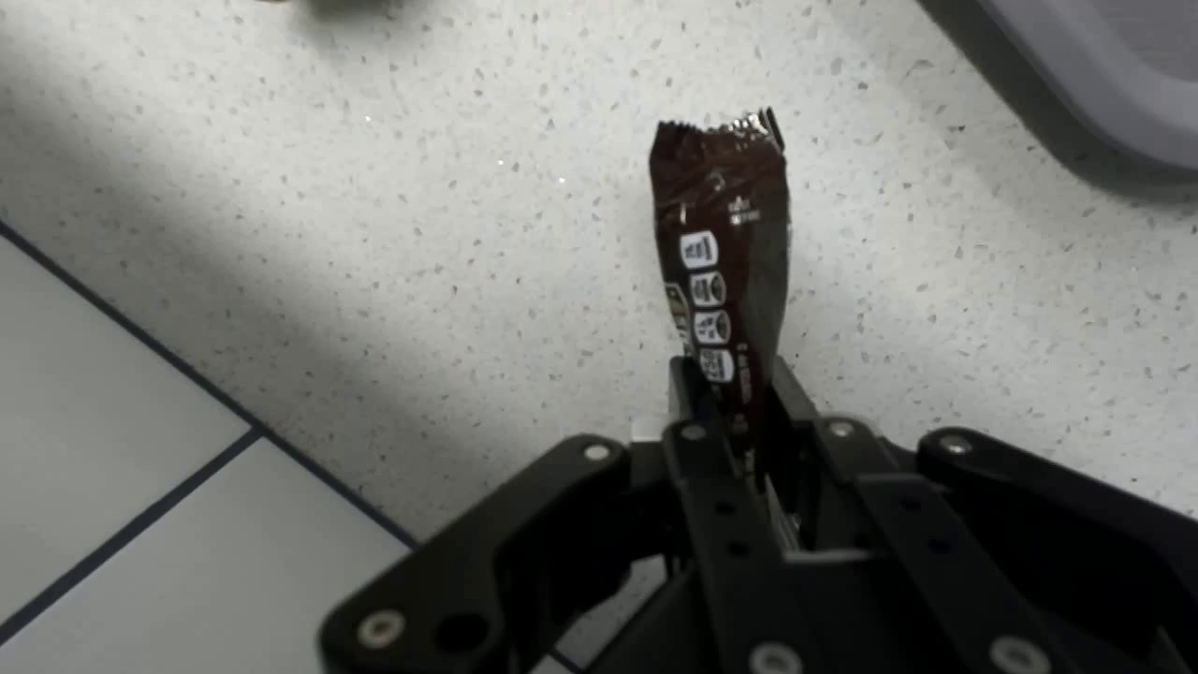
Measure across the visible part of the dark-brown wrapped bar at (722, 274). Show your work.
True size ≈ 2.6 cm
Endpoints: (663, 280), (787, 269)
Size in pixels = √((787 - 663)² + (280 - 269)²) = 124 px
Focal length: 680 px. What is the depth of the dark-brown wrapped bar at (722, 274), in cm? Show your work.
Distance = focal length · true size / size in pixels = 680 · 2.6 / 124 = 14.3 cm
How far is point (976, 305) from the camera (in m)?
0.207
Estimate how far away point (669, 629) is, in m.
0.081
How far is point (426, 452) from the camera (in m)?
0.260
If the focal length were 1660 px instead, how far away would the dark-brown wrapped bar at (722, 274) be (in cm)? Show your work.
Distance = focal length · true size / size in pixels = 1660 · 2.6 / 124 = 34.8 cm
